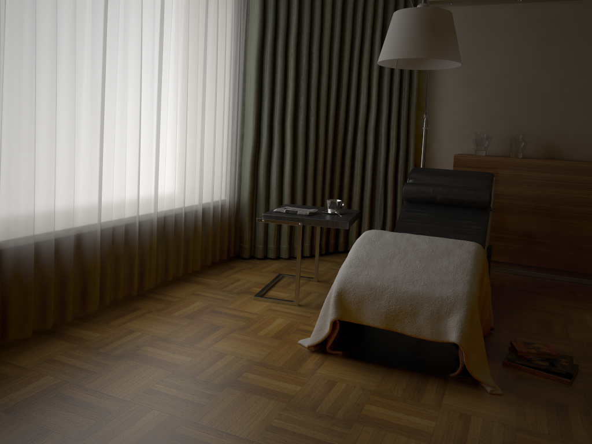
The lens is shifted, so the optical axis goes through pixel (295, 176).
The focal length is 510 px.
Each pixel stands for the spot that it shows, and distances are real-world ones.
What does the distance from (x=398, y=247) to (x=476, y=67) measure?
253 centimetres

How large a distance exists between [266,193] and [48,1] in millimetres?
2120

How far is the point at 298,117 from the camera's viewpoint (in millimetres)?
4012

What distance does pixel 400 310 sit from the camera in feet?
7.12

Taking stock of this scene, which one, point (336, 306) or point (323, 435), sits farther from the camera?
point (336, 306)

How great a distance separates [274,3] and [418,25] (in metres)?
1.55

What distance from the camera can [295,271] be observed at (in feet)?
12.2

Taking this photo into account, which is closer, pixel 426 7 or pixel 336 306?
pixel 336 306

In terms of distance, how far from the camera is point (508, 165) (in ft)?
12.9

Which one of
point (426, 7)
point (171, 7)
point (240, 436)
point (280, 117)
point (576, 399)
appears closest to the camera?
point (240, 436)

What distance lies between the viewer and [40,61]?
2.27 meters

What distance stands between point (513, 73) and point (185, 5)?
275 centimetres

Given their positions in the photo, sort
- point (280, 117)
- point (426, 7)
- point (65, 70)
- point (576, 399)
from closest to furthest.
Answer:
point (576, 399) → point (65, 70) → point (426, 7) → point (280, 117)

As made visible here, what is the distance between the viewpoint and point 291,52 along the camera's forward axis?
3918mm

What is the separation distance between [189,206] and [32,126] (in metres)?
1.31

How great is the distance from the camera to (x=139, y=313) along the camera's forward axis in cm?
274

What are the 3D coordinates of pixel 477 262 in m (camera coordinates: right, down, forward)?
(0.83, 0.39, 2.33)

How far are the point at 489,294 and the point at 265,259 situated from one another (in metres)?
1.91

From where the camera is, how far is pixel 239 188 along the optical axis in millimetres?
3974

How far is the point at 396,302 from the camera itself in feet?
7.17

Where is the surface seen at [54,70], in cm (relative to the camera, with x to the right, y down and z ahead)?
(-108, -48, 229)

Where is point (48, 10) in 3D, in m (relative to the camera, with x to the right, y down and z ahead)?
(-1.11, -0.74, 2.28)

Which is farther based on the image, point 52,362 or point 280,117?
point 280,117
